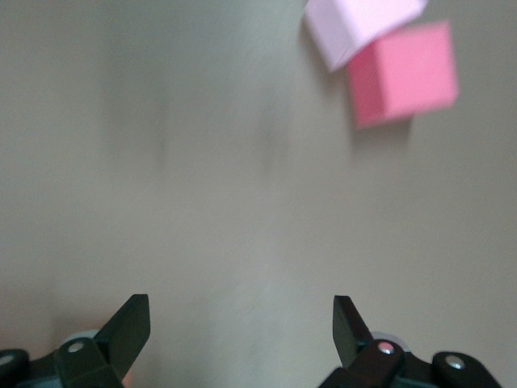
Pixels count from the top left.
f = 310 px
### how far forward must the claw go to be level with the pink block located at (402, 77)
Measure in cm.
9.2

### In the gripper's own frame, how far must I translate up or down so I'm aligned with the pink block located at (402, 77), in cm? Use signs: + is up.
14.9

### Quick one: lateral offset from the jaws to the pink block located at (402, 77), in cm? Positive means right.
12.1

